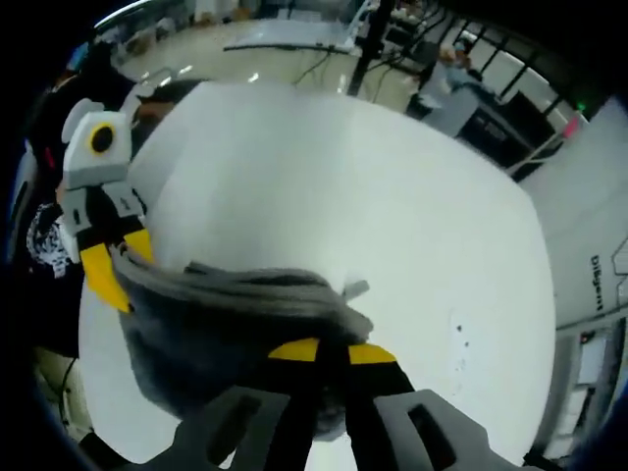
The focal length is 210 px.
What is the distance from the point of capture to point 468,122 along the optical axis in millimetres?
1395

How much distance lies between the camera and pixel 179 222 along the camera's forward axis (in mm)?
220

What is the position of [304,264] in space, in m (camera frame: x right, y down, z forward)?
(-0.026, 0.022, 0.241)

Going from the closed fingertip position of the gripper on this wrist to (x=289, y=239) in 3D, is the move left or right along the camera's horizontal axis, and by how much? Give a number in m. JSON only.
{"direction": "left", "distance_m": 0.055}

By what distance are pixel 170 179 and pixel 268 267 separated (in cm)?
20.9

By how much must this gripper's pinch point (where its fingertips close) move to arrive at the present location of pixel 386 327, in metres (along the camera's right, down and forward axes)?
(0.061, 0.044, 0.107)

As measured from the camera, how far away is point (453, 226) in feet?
1.065

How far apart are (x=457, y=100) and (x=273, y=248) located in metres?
2.271

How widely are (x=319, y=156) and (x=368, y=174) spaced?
0.271 ft

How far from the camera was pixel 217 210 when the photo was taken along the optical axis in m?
0.238

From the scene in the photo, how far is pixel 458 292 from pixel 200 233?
14.90 inches

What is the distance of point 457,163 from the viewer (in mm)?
413

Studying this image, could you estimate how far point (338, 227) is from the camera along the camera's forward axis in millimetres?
268

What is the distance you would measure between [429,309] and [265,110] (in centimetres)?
43.9

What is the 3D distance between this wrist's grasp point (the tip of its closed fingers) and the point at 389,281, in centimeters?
14.7

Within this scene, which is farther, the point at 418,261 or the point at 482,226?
the point at 482,226

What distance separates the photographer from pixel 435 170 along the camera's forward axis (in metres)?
0.370

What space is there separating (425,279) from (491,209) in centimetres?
31.5

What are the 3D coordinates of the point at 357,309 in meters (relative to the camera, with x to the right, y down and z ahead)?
(0.036, 0.075, 0.235)

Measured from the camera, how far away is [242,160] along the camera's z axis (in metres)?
0.273

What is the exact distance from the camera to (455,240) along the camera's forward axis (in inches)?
12.33

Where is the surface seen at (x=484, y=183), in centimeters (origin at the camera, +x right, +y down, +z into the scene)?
(42.1, -16.8, 42.3)

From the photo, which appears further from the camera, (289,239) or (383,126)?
(383,126)

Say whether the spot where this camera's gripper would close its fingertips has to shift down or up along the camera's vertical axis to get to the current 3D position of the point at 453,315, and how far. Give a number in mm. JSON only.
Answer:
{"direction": "down", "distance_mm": 50}
